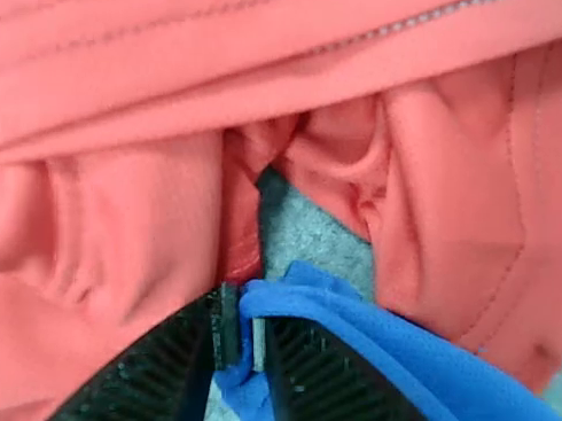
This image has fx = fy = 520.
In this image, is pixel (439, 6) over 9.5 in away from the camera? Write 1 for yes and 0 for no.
0
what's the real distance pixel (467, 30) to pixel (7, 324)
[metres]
About 0.106 m
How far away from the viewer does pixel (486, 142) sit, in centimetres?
About 11.4 cm
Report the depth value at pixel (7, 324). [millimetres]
About 103 mm
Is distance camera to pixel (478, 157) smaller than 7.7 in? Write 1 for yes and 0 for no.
1
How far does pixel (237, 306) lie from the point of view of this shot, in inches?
About 4.7 in
